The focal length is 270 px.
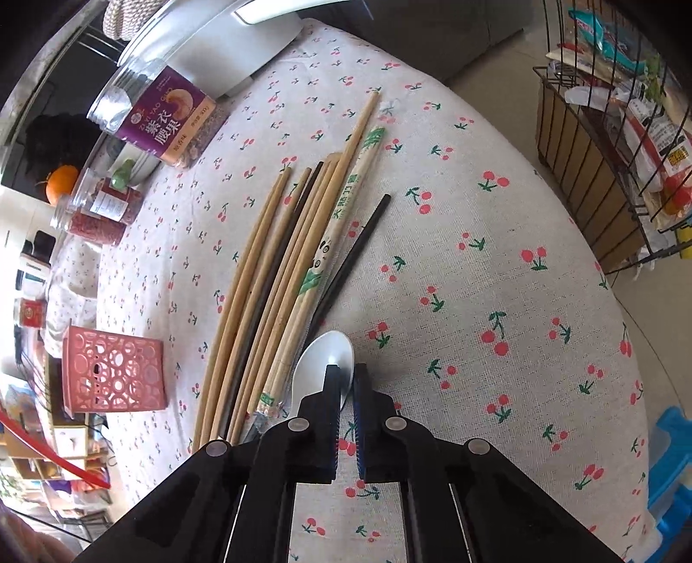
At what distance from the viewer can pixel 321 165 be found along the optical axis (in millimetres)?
158

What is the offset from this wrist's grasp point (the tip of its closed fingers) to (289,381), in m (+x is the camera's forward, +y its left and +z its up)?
(0.009, 0.032, -0.005)

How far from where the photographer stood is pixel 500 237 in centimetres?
10.7

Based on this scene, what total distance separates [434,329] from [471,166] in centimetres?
8.8

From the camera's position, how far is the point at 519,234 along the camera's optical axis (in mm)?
103

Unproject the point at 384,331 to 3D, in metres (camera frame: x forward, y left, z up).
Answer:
(0.124, -0.017, -0.013)

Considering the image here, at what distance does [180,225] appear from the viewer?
22.8cm

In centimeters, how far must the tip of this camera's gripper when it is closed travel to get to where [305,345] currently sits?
2.9

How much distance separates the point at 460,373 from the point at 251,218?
16.8 cm

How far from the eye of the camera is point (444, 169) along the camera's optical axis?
12.3cm

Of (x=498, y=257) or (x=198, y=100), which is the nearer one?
(x=498, y=257)

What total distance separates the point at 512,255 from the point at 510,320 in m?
0.030

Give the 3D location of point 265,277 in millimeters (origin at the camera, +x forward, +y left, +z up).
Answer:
(158, 51, 16)

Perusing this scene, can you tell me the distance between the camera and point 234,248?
181mm

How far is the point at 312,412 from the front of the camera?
0.085 m

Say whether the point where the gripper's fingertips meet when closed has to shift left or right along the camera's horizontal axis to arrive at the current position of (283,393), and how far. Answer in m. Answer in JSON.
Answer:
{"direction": "left", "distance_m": 0.036}

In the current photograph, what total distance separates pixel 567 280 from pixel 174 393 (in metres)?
0.284

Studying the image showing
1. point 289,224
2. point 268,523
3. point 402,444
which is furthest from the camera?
point 289,224

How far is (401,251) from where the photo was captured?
12.8 centimetres

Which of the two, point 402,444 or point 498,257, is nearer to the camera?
point 402,444

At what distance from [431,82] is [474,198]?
0.116 m

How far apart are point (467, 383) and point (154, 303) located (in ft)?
0.926

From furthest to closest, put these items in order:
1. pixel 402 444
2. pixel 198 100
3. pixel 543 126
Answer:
pixel 543 126
pixel 198 100
pixel 402 444

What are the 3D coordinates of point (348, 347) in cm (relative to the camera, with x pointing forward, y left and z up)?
(11.8, 0.0, -1.9)

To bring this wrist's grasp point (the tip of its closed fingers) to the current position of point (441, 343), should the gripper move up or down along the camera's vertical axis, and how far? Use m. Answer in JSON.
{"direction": "up", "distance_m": 0.019}

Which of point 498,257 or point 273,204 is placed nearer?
point 498,257

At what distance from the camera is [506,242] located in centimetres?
10.5
